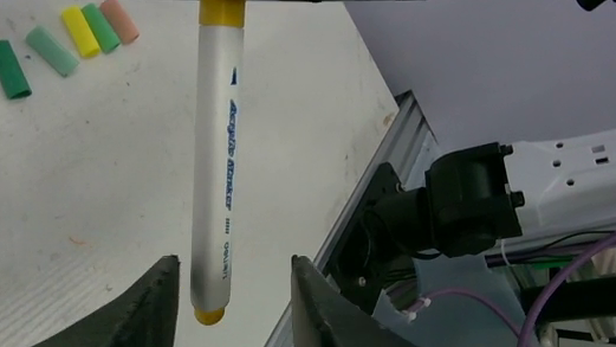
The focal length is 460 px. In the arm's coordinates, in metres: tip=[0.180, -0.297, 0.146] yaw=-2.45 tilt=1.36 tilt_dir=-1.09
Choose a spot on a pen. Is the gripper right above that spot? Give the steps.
Pen: at (213, 159)
Where the gripper would land: (57, 314)
Gap right in the image: about -0.026 m, ignoring height (the point only appears right of the landing spot because of the viewpoint)
Gap up in the image: about 0.022 m
Image right, in the arm's axes = (cos(yaw), sin(yaw)) = (cos(-2.45), sin(-2.45)) = (-0.770, -0.638)
Image up, in the arm's axes = (-sin(yaw), cos(yaw)) = (0.638, -0.770)
Move = gap right * image right + gap up * image up = -0.026 * (-0.770, -0.638) + 0.022 * (0.638, -0.770) = (0.034, 0.000) m
New position = tip + move = (0.180, -0.297) + (0.034, 0.000) = (0.214, -0.297) m
Distance to move = sqrt(0.034^2 + 0.000^2) = 0.034 m
Lined up (within 0.02 m)? 0.034 >= 0.02, so no
